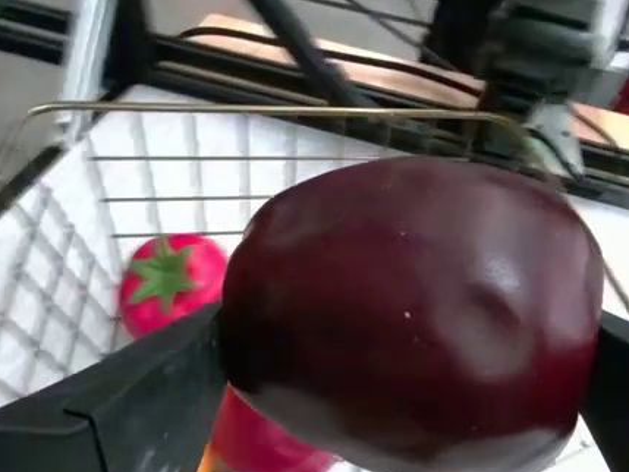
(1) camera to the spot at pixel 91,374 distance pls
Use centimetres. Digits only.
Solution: 7.2
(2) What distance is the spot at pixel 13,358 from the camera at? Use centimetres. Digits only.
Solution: 31.0
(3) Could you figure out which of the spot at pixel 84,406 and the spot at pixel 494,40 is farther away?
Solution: spot at pixel 494,40
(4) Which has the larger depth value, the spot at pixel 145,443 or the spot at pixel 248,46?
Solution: spot at pixel 248,46
